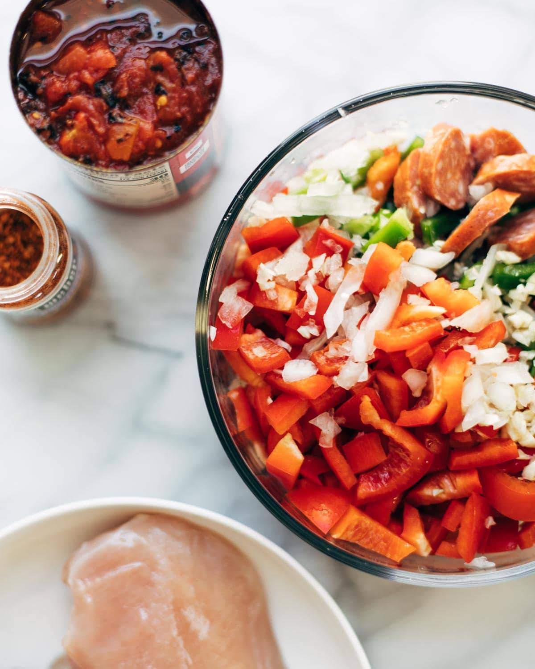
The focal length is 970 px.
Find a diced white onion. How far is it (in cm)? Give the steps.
Location: (342, 298)
Endpoints: (327, 336), (360, 263)
Apparent size = sqrt((360 - 327)^2 + (336 - 263)^2) = 80 px
Physical size: about 3.3 cm
Depth = focal length * physical size / apparent size = 970 * 3.3 / 80 = 40.0 cm
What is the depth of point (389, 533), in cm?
40.3
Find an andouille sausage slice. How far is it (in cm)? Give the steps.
Location: (446, 166)
Endpoints: (442, 123), (449, 208)
Apparent size = sqrt((449 - 442)^2 + (208 - 123)^2) = 85 px
Physical size: about 3.6 cm
Depth = focal length * physical size / apparent size = 970 * 3.6 / 85 = 41.1 cm
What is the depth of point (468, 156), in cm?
42.4
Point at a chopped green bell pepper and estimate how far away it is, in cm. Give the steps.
Location: (393, 230)
Endpoints: (362, 250), (409, 220)
Apparent size = sqrt((409 - 362)^2 + (250 - 220)^2) = 56 px
Physical size: about 2.3 cm
Depth = focal length * physical size / apparent size = 970 * 2.3 / 56 = 39.8 cm
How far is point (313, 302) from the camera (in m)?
0.40
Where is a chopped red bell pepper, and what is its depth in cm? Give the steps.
Location: (397, 461)
Endpoints: (368, 397), (393, 494)
Apparent size = sqrt((393 - 368)^2 + (494 - 397)^2) = 100 px
Physical size: about 4.1 cm
Depth = focal length * physical size / apparent size = 970 * 4.1 / 100 = 39.8 cm
